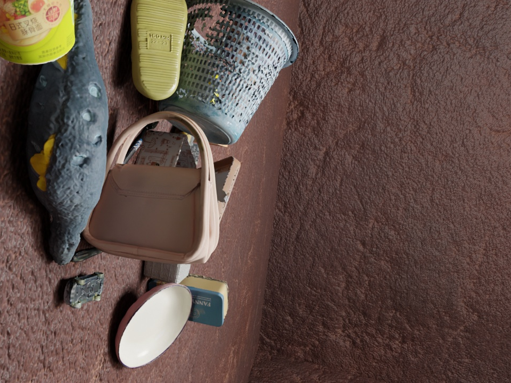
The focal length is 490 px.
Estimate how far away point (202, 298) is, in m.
1.018
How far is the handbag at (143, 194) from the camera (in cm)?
74.1
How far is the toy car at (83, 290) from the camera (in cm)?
72.6
